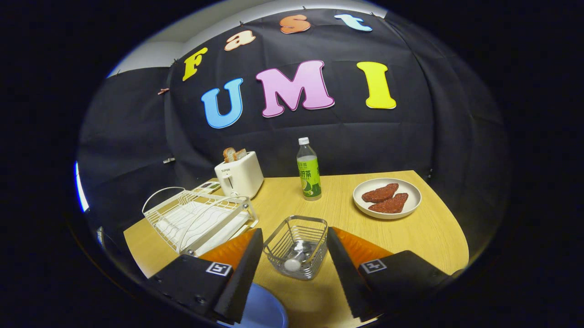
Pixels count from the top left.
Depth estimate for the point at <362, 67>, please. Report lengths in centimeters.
Approximately 46.9 centimeters.
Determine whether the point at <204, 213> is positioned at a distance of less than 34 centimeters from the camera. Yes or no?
No.
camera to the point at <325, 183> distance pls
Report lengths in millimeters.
Approximately 526 millimeters.
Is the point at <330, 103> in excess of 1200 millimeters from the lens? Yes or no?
No.
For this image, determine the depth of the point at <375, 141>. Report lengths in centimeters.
Approximately 59.4 centimeters.
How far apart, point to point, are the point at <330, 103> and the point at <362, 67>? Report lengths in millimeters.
Approximately 286 millimeters.
